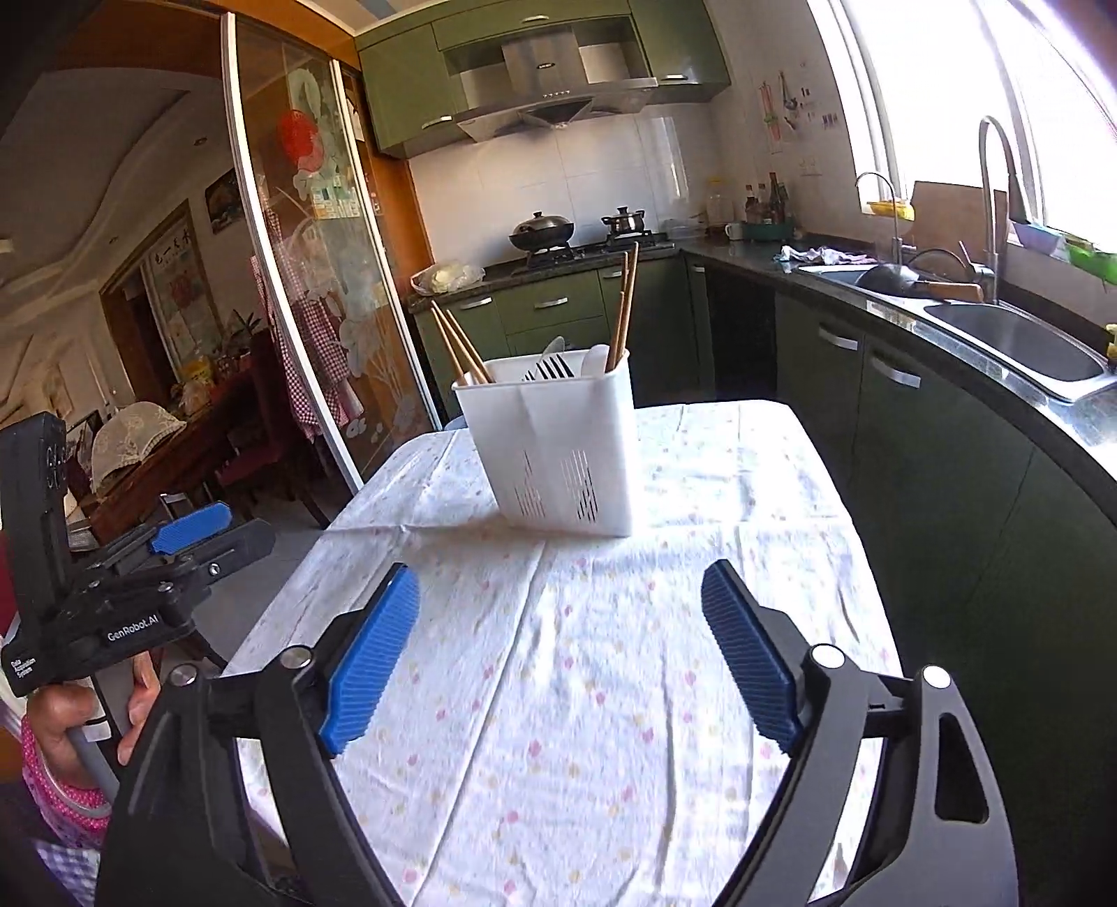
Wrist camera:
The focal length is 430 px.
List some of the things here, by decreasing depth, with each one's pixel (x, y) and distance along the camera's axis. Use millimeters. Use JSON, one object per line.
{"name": "metal cooking pot", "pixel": [625, 222], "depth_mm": 1866}
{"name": "metal cooking pot", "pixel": [541, 232], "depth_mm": 1832}
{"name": "green plastic basket", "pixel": [783, 231], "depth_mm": 1486}
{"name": "red checkered apron", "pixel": [317, 331], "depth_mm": 1201}
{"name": "stainless steel sink", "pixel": [846, 275], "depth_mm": 836}
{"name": "white spoon", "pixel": [594, 361], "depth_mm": 348}

